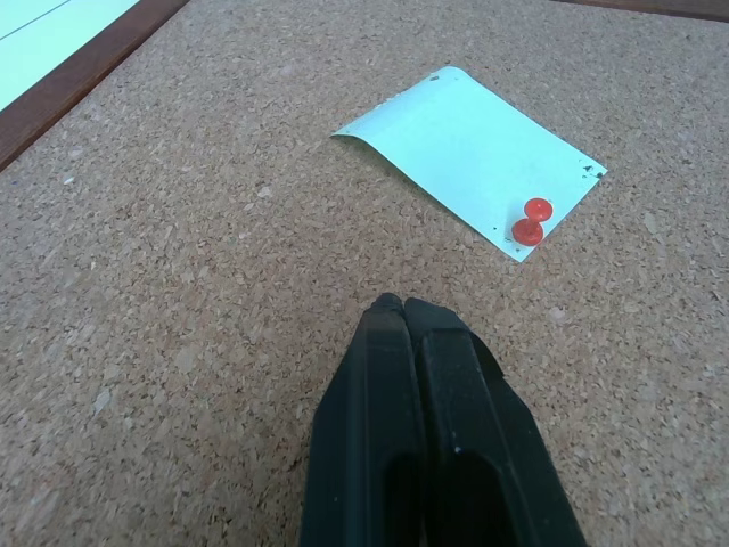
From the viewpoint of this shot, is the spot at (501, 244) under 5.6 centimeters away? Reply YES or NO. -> NO
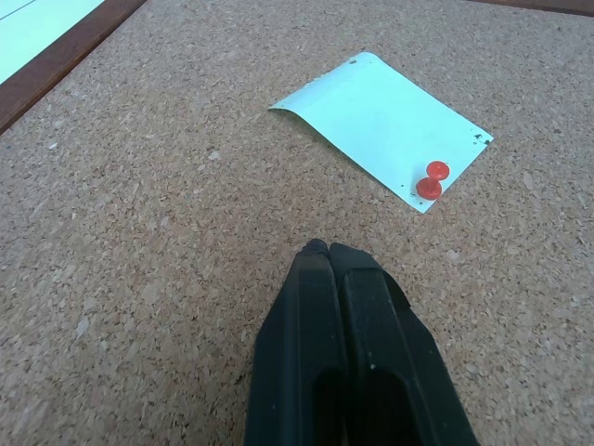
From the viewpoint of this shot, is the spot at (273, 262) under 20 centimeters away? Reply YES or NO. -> YES
